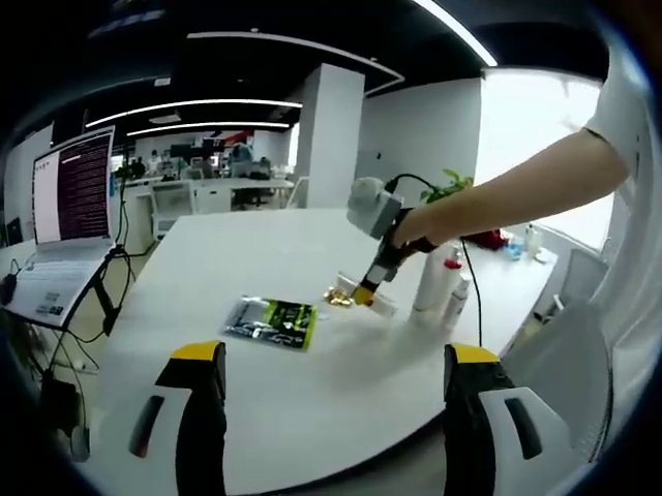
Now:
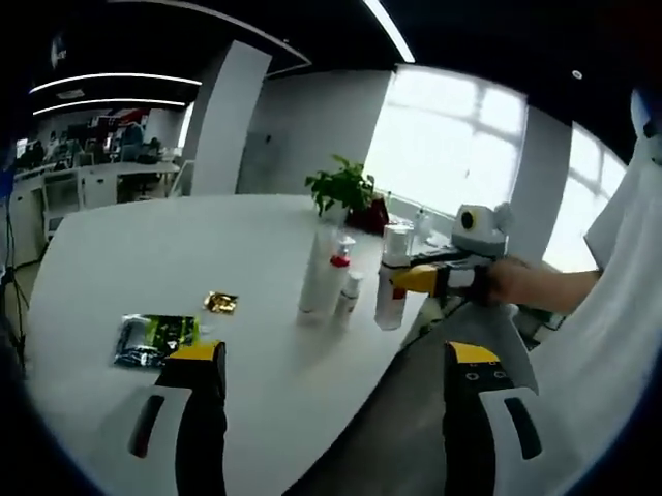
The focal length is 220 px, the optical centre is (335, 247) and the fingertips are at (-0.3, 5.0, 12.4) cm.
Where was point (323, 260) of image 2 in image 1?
[437, 262]
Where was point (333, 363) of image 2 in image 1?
[435, 358]
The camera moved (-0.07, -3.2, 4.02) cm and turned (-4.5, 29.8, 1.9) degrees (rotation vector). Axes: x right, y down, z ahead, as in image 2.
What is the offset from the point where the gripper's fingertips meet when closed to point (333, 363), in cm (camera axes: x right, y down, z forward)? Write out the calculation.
Same point in image 1: (435, 358)
Lens distortion: too large to triangulate
Depth by eye ~ 32.8 cm
Right of the camera ~ -0.3 cm
Down from the camera ~ 19.2 cm
Offset = (right, down, depth) - fingertips = (-0.3, 19.2, 32.8) - (-0.3, 5.0, 12.4) = (0.0, 14.2, 20.4) cm
Is that point where the fingertips would close? no
